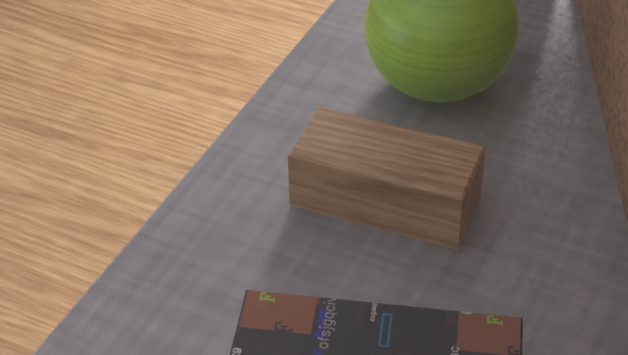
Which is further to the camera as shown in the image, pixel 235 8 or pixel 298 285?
pixel 235 8

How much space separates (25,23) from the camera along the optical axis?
180.8 cm

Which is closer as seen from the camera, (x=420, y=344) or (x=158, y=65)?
(x=420, y=344)

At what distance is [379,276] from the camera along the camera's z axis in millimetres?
414

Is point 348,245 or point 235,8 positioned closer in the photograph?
point 348,245

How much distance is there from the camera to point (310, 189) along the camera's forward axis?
43.1cm

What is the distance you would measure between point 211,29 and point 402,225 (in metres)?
1.399

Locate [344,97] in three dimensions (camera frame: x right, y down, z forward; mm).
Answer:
(13, -34, 490)

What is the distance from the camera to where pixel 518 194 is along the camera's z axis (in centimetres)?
44.4

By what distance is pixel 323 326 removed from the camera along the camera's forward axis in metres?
0.353

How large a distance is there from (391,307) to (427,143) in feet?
0.288

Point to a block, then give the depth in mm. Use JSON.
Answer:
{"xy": [386, 177], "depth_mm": 414}

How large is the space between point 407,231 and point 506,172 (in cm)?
5.4

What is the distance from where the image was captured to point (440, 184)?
411 millimetres

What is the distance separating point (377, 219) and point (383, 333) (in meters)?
0.083

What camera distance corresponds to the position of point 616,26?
45.6 centimetres

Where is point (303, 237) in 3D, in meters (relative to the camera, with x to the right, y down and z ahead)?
(-0.004, 0.022, 0.429)

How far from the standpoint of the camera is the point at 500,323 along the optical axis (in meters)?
0.353
